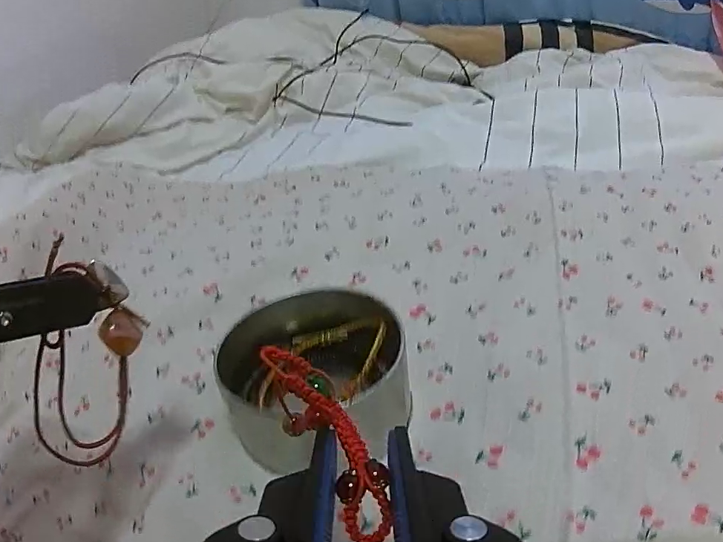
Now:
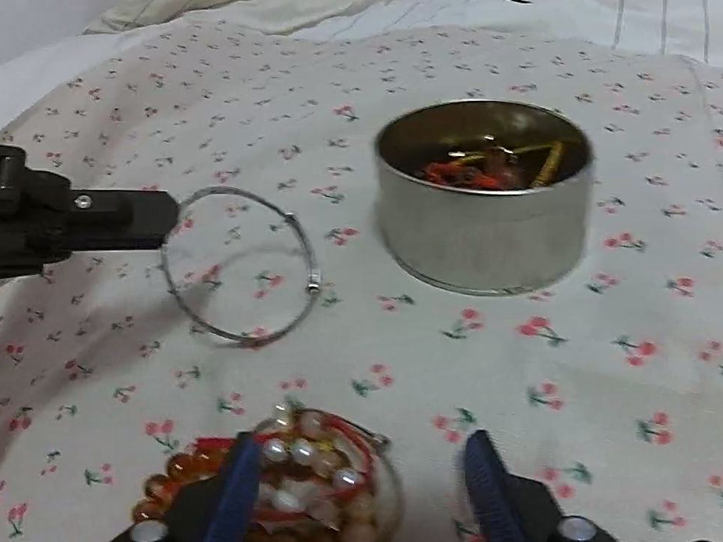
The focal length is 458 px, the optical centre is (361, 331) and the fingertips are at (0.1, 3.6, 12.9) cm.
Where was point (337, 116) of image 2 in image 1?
[205, 295]
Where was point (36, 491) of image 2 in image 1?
out of view
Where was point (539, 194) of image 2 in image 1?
[354, 404]
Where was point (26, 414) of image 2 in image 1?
out of view
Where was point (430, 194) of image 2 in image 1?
[254, 417]
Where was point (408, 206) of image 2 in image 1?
[242, 420]
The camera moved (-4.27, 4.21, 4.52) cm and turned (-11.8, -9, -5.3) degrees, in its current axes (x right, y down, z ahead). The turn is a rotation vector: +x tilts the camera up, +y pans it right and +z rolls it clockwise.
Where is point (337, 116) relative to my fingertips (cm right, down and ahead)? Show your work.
In image 1: (205, 295)
Lens distortion: too large to triangulate
Depth by eye ≈ 29.6 cm
Right of the camera ≈ -1.7 cm
Down from the camera ≈ -15.1 cm
From the fingertips = (right, down, depth) - fingertips = (-1.7, -15.1, 29.6) - (0.1, 3.6, 12.9) = (-1.8, -18.7, 16.7) cm
Between the fingers? no
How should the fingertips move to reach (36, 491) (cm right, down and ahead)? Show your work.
In image 1: out of view, so can't triangulate
Depth by eye ≈ 15.0 cm
Right of the camera ≈ -13.9 cm
Down from the camera ≈ 6.9 cm
From the fingertips = (right, down, depth) - fingertips = (-13.9, 6.9, 15.0) - (0.1, 3.6, 12.9) = (-14.0, 3.3, 2.1) cm
Between the fingers? no
